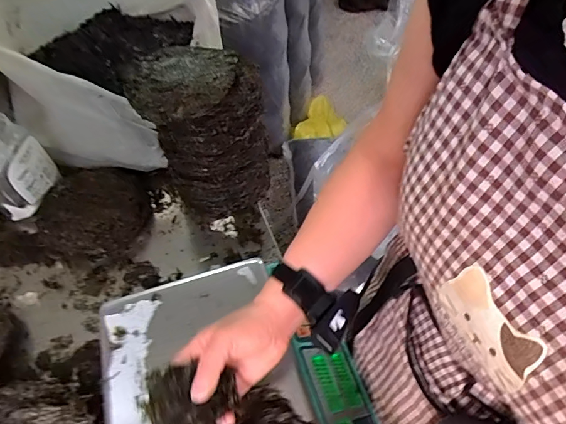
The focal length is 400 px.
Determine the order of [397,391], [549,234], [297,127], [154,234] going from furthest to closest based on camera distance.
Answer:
[297,127] → [154,234] → [397,391] → [549,234]

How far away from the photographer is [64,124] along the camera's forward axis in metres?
0.831

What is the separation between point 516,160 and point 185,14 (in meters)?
1.234

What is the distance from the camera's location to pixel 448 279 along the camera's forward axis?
246 mm

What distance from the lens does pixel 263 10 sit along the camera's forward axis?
120.3cm

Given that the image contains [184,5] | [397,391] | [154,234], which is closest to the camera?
[397,391]

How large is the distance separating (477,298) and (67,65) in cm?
113.9

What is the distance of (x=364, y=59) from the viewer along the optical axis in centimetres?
224.4

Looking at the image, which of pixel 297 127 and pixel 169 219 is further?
pixel 297 127

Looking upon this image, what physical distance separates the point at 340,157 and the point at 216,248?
30.63 inches

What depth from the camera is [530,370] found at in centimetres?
20.5

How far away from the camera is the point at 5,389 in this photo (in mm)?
609

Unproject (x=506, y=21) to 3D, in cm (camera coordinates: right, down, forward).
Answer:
(11.0, -9.4, 19.5)

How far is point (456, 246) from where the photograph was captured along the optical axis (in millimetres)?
237

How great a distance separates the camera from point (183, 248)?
32.27 inches

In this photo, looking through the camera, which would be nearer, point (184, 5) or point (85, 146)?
point (85, 146)

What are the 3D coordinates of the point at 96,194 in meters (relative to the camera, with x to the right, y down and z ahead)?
(-0.390, -0.037, 0.832)

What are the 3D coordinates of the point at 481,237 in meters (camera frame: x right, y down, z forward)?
(0.111, 0.014, 0.223)

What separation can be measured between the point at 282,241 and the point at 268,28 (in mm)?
764

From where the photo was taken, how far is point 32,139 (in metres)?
0.790

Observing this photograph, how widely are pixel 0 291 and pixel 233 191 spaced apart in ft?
1.594

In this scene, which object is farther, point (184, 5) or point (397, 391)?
point (184, 5)

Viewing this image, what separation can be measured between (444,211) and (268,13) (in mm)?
1142
